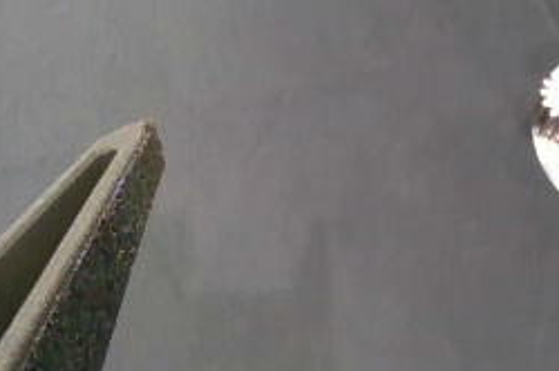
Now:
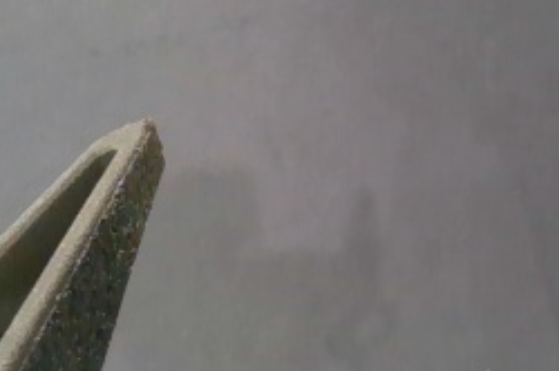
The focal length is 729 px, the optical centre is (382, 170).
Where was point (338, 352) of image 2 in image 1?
out of view
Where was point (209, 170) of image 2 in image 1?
hidden
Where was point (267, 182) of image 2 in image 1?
[164, 319]
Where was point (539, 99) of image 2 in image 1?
[457, 202]
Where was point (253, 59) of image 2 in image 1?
hidden
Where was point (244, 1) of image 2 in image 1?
[135, 112]
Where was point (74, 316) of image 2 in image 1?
on the gripper
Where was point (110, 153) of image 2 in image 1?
on the gripper
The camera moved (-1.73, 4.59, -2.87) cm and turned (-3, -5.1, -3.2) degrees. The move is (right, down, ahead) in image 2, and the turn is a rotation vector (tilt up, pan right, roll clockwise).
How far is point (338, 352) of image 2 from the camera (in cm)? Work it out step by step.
Match in image 1: out of view, so can't triangulate
Depth by eye ≈ 38.5 cm
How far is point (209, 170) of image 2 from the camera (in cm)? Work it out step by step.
Match in image 1: hidden, so can't triangulate
Depth by eye ≈ 42.3 cm
